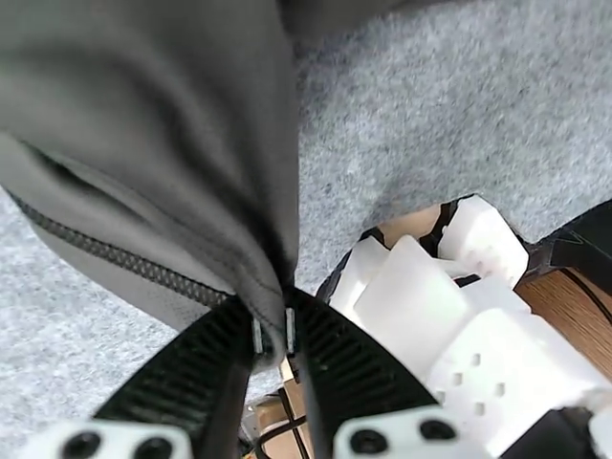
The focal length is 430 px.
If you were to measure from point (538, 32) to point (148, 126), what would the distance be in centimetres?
15.4

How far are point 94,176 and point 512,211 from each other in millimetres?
191

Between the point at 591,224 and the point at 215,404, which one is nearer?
the point at 215,404

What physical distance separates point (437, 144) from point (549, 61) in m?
0.056

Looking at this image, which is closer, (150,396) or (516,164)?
(150,396)

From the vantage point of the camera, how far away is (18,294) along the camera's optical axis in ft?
0.535

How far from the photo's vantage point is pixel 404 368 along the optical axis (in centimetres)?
9.3

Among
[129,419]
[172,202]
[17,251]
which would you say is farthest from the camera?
[17,251]

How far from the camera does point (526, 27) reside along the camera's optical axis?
0.169 m

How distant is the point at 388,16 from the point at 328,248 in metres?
0.094

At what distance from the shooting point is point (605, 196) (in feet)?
0.765

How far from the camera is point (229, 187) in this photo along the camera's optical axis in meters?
0.130

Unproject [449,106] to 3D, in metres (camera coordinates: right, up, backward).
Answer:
(0.063, 0.048, -0.177)

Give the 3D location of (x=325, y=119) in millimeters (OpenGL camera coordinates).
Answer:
(12, 40, -164)

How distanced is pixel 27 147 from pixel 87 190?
0.019m

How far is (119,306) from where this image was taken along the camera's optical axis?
179 millimetres

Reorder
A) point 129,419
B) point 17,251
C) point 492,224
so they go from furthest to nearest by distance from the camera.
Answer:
point 492,224, point 17,251, point 129,419

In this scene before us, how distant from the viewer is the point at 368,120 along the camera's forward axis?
16.9cm

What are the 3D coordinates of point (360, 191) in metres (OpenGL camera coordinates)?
(0.028, 0.014, -0.184)

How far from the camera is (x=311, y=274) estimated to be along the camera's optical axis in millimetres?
198

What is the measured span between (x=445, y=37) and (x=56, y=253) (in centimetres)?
15.6

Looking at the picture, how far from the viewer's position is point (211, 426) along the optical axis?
80mm

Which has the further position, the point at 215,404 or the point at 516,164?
the point at 516,164
